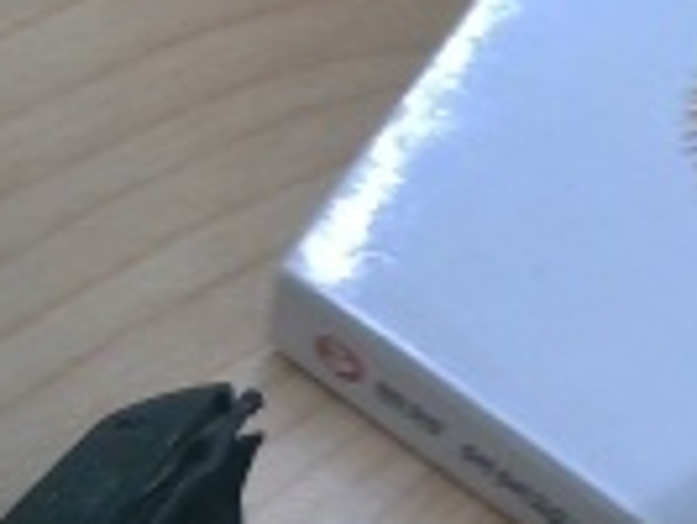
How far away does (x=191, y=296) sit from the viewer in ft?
0.475

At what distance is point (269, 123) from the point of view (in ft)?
0.536

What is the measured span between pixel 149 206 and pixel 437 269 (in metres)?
0.042

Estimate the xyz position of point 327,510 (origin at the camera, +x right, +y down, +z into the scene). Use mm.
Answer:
(-2, 29, 130)

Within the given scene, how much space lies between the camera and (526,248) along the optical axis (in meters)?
0.131

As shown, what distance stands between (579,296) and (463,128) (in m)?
0.023

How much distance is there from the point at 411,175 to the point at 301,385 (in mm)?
30

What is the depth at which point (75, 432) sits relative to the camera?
132 mm

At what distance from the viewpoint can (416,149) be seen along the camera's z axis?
0.409 ft

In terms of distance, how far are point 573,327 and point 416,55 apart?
64mm

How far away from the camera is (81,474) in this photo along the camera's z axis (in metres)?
0.081

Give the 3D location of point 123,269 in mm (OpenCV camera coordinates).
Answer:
(-27, 1, 146)

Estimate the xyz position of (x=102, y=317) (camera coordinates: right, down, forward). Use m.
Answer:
(-0.029, 0.007, 0.141)

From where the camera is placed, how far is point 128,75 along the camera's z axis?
16.5cm

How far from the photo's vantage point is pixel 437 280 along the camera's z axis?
0.426 ft

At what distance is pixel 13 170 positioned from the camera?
15.3cm
